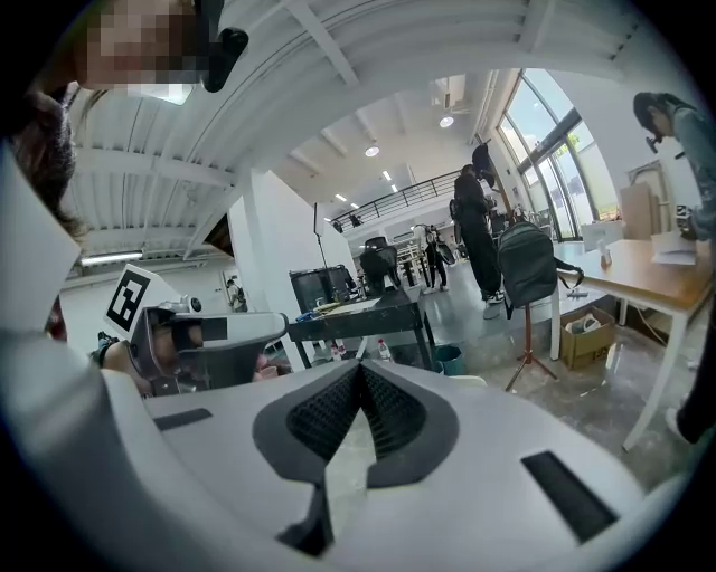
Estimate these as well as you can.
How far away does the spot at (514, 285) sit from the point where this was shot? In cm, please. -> 75.0 cm.
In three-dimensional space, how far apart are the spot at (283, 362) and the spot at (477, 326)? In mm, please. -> 2267 mm.
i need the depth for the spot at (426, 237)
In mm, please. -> 2888 mm.
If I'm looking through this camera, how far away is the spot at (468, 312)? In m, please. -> 1.743 m.
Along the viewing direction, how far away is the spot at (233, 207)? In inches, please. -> 88.7 in.
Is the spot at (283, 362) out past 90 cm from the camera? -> Yep.
